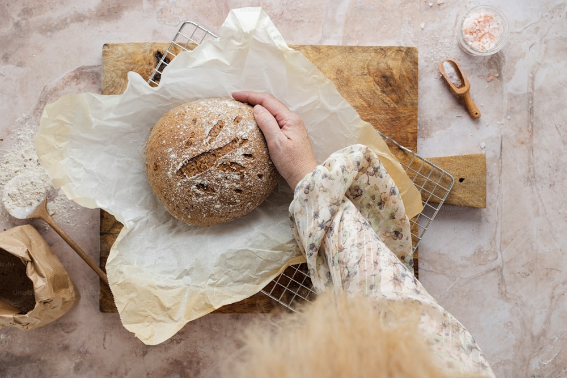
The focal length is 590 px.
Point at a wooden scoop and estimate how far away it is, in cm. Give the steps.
Pixel: (458, 84)
Opposite edges: (443, 59), (478, 117)
Span in the image = sqrt((478 - 443)^2 + (117 - 59)^2) = 68 px
True span ≈ 10.5 cm
Distance = focal length * true span / span in the image = 590 * 10.5 / 68 = 91.1 cm
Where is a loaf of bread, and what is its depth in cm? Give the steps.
Pixel: (209, 162)
Opposite edges: (157, 122), (261, 202)
Span in the image = sqrt((261 - 157)^2 + (202 - 122)^2) = 131 px
True span ≈ 17.0 cm
Distance = focal length * true span / span in the image = 590 * 17.0 / 131 = 76.6 cm
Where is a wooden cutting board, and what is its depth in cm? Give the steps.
Pixel: (352, 79)
Opposite edges: (102, 212), (417, 88)
Span in the image = sqrt((417 - 102)^2 + (212 - 88)^2) = 339 px
True span ≈ 50.3 cm
Distance = focal length * true span / span in the image = 590 * 50.3 / 339 = 87.5 cm
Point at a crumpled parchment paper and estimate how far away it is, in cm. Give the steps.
Pixel: (121, 186)
Opposite edges: (106, 268), (305, 59)
Span in the image = sqrt((305 - 106)^2 + (268 - 59)^2) = 289 px
True span ≈ 39.0 cm
Distance = focal length * true span / span in the image = 590 * 39.0 / 289 = 79.6 cm
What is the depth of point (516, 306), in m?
0.945
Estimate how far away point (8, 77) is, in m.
0.917
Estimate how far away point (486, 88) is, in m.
0.930
